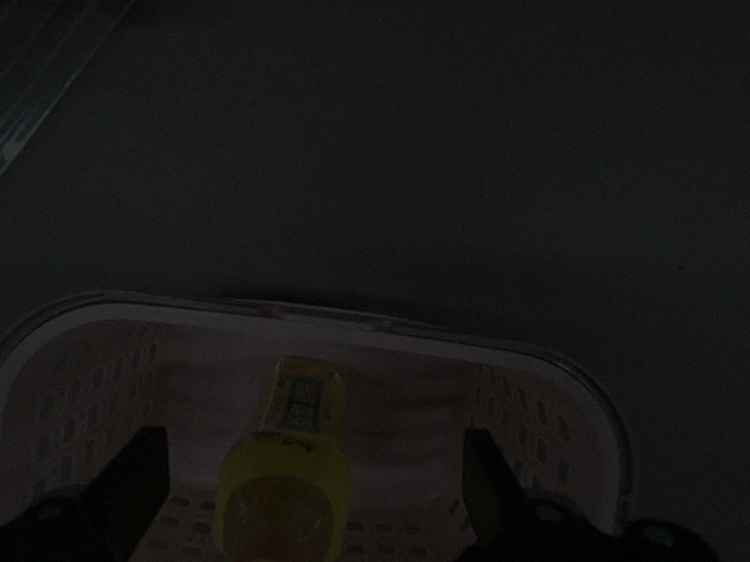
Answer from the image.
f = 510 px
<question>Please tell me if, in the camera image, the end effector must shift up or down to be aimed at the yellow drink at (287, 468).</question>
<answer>Down.</answer>
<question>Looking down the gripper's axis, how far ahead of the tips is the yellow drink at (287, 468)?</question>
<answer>59 millimetres.</answer>
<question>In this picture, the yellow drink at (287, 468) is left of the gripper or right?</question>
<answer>Left.</answer>
